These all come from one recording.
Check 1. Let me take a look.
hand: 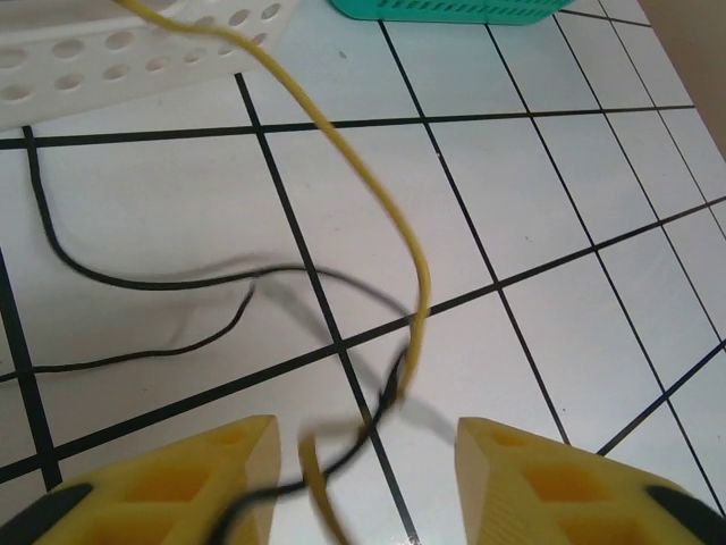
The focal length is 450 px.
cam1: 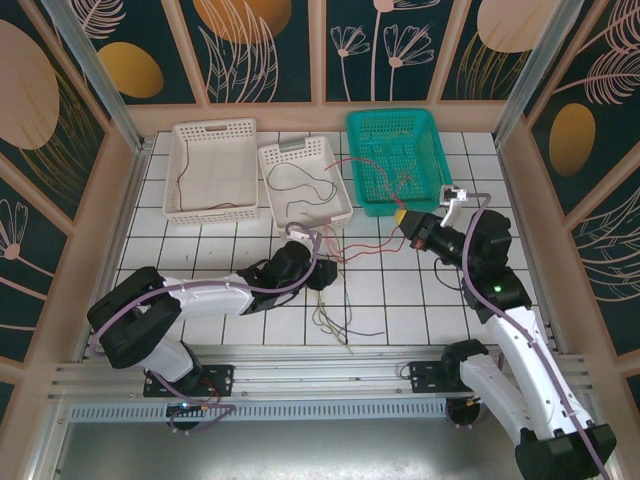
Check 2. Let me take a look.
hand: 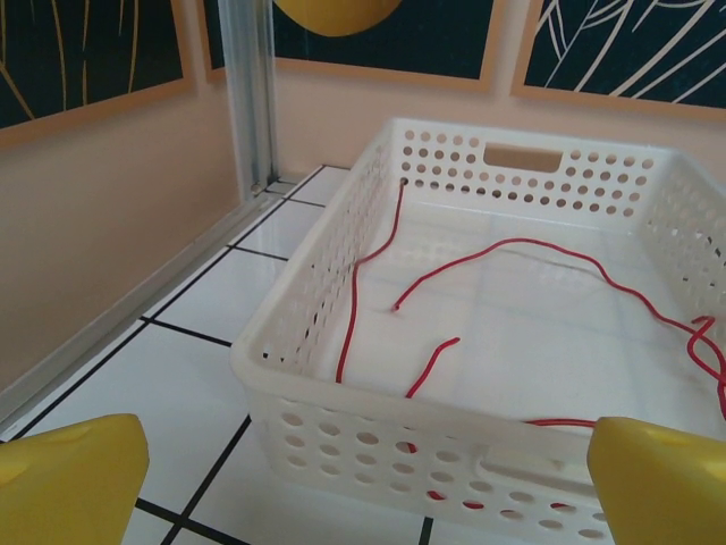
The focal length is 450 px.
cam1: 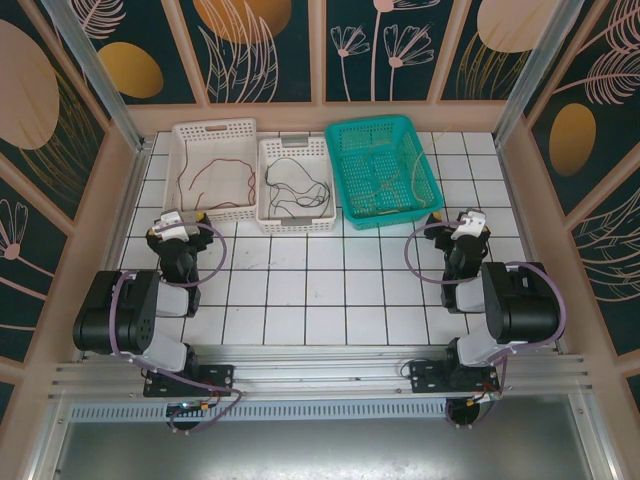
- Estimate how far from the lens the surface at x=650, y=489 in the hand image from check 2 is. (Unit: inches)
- 3.0 in
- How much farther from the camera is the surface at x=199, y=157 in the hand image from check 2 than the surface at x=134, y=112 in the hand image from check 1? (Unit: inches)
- 10.5 in
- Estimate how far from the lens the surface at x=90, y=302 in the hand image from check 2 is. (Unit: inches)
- 13.2 in
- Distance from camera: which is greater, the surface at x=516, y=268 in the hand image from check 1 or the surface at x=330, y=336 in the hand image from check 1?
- the surface at x=516, y=268 in the hand image from check 1
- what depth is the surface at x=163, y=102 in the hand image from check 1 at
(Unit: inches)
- 7.0 in
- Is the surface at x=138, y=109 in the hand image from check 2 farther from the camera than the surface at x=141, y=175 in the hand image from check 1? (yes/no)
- yes
